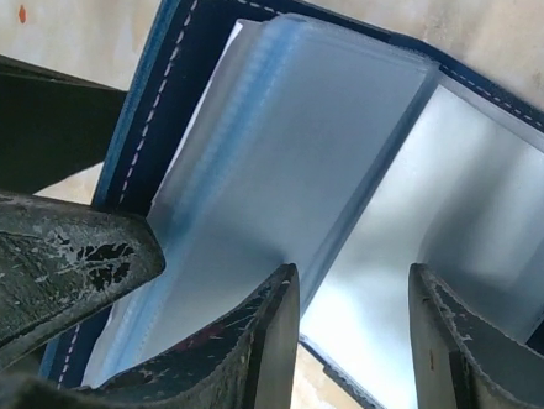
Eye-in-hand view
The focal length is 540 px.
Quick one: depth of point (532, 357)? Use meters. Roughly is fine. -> About 0.08 m
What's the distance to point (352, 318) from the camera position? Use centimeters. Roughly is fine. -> About 17 cm
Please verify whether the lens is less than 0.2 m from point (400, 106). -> Yes
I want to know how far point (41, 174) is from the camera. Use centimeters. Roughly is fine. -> About 16 cm
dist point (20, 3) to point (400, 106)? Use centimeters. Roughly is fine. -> About 20 cm
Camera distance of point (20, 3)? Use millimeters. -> About 261 mm
